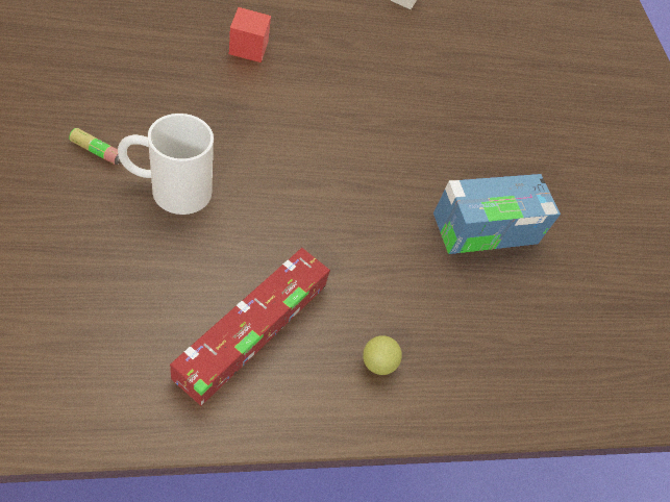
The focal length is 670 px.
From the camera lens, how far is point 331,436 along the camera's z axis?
0.698 metres

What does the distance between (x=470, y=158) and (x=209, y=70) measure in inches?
15.45

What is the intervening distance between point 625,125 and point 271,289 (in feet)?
2.211

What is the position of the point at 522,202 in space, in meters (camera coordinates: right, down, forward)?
(0.237, -0.061, 0.830)

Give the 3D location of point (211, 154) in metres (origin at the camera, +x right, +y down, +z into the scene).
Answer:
(-0.140, -0.109, 0.766)

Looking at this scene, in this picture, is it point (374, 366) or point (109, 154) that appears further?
point (109, 154)

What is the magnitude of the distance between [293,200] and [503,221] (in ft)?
0.874

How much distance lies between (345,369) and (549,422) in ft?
0.792

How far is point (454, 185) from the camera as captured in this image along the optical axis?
0.826 m

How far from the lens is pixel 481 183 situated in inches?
32.91

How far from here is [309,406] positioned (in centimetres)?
71.2

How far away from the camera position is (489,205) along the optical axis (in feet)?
2.683

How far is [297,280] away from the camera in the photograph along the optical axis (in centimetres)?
74.8

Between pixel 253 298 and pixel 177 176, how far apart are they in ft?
0.538

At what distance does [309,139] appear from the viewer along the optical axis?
92.2 centimetres

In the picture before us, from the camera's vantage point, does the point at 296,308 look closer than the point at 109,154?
Yes

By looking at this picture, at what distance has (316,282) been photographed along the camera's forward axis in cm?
75.1

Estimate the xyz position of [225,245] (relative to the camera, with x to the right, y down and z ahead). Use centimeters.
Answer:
(-13.0, -0.7, 80.5)

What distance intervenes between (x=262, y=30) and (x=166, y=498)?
1057mm

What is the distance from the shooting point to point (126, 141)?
2.504ft
